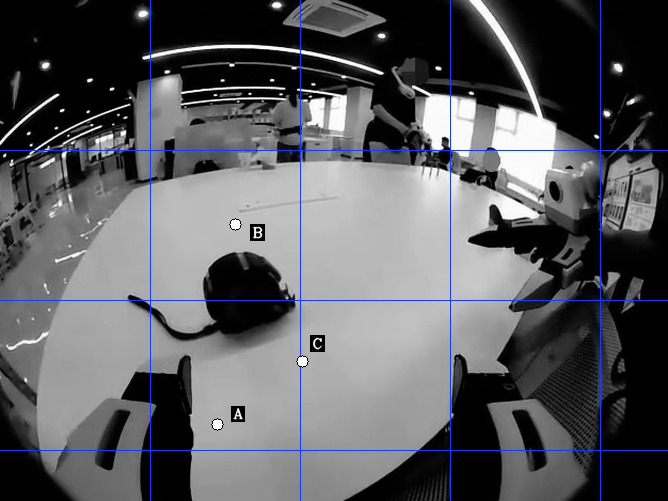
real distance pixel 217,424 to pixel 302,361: 11.7cm.
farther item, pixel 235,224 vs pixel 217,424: Pixel 235,224.
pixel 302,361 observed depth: 22.3cm.
